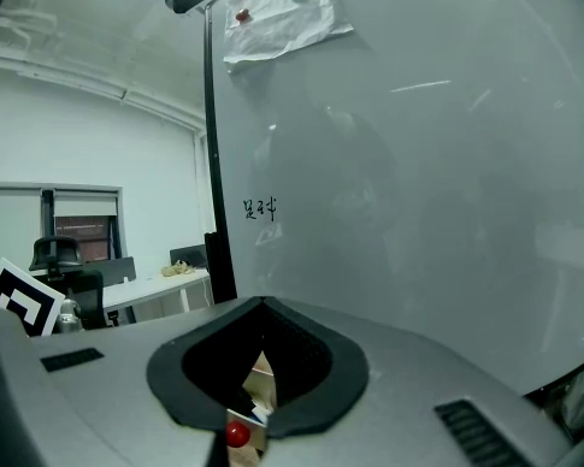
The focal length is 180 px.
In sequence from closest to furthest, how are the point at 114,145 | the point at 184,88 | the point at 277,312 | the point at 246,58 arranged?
the point at 277,312 → the point at 246,58 → the point at 114,145 → the point at 184,88

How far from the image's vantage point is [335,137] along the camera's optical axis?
0.182 m

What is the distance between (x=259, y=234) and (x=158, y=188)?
233.5 centimetres

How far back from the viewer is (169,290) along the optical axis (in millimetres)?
1322

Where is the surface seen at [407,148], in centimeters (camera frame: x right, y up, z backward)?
(11.8, 8.1, -15.9)

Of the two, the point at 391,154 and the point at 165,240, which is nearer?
the point at 391,154

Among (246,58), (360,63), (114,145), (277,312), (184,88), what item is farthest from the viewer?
(184,88)

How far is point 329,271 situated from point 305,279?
31 mm

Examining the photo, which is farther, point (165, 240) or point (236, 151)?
point (165, 240)

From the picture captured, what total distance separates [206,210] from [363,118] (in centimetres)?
261.8

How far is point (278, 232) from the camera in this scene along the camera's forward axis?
8.63 inches

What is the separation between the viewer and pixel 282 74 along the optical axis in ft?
0.616

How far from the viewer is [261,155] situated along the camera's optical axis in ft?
0.702

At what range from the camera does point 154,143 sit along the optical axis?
1766mm

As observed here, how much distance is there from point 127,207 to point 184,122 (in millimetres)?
1419

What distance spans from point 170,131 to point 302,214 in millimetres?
2789

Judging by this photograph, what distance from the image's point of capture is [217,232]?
0.252 metres

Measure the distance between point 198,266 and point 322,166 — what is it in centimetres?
222.2

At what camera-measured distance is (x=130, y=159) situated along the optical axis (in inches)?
59.56

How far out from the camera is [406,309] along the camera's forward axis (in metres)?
0.179

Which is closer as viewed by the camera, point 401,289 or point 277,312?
point 277,312

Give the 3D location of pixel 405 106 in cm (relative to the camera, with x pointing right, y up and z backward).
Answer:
(12.3, 12.6, -15.1)

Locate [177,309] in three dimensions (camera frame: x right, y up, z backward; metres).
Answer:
(-1.133, -0.815, -1.590)
